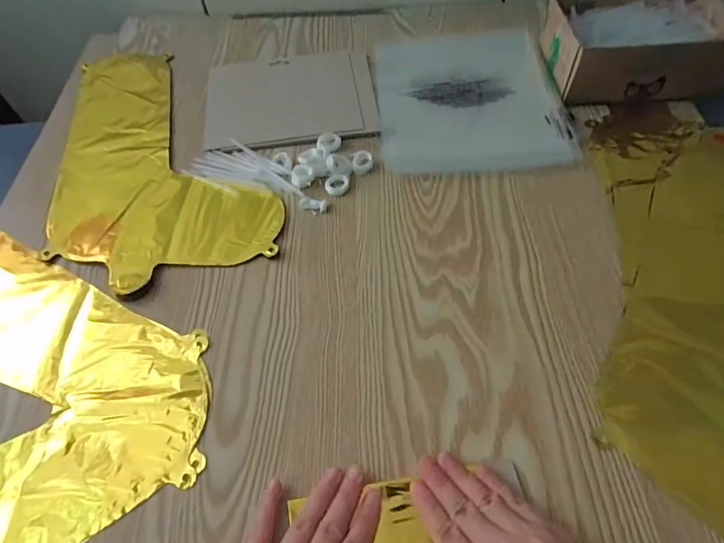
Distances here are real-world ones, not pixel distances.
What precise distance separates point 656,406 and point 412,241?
242 mm

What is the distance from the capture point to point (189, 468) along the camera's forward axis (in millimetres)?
329

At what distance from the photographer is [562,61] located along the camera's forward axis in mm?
524

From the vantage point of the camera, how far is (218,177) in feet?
1.631

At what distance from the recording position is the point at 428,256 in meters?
0.430

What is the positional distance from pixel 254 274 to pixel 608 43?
0.505 m

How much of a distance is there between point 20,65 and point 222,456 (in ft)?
3.722

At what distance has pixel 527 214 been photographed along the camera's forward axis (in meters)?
0.452

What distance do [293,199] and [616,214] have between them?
13.06 inches

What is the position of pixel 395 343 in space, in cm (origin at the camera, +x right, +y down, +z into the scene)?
(2.9, 6.2, 37.9)

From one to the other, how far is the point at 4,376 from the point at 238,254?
0.758 feet

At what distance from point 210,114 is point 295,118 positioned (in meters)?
0.111

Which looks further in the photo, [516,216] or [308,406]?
[516,216]

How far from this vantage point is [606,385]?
1.162ft

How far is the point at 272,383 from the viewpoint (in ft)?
1.193

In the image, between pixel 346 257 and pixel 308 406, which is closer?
pixel 308 406

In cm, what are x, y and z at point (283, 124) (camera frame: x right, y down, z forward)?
(-9.9, -18.3, 54.6)

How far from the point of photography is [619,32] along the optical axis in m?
0.544

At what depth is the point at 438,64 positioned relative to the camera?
59.5 cm

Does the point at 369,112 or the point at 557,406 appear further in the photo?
the point at 369,112

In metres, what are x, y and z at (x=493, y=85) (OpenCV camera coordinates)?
(0.163, -0.231, 0.550)

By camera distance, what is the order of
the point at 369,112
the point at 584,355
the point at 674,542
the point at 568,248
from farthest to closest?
1. the point at 369,112
2. the point at 568,248
3. the point at 584,355
4. the point at 674,542

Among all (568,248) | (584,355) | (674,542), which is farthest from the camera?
(568,248)
